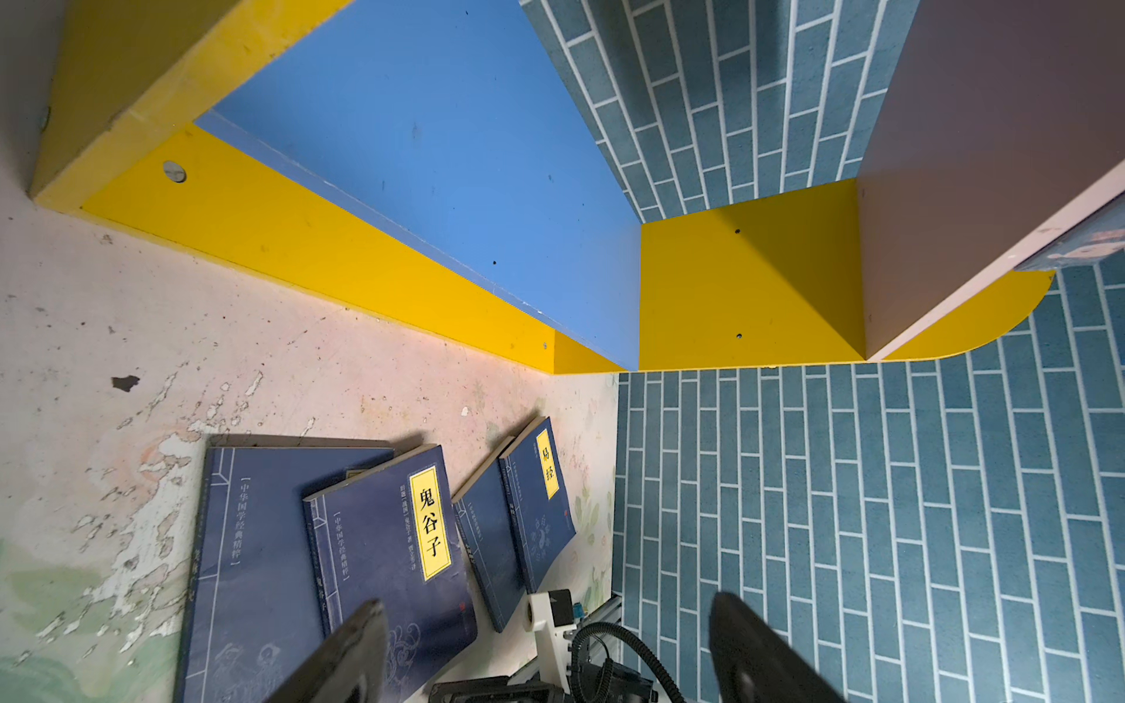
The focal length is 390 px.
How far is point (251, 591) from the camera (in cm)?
24.5
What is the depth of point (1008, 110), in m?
0.184
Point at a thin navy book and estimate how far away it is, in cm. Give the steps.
Pixel: (478, 501)
Edge pixels: (482, 464), (496, 631)
Size in the image = √((496 − 482)² + (631 − 464)²) = 168 px
Real size ≈ 18.6 cm
Depth = focal length × real size / size in the image = 390 × 18.6 / 168 = 43.2 cm
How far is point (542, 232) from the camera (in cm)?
30.9
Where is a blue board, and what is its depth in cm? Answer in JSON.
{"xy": [416, 113], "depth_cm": 19.8}
